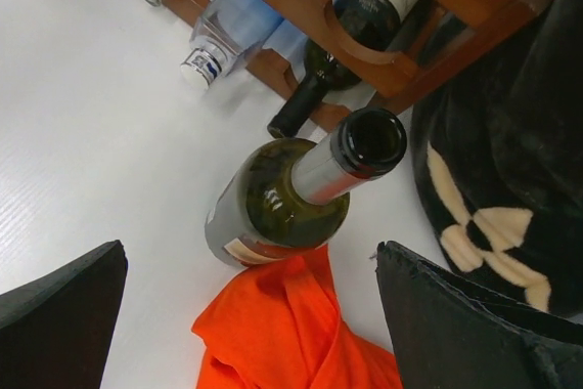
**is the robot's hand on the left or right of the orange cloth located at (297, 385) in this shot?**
Left.

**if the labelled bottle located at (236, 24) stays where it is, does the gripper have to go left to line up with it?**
Yes.

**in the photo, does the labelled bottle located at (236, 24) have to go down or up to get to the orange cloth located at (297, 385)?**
Down.

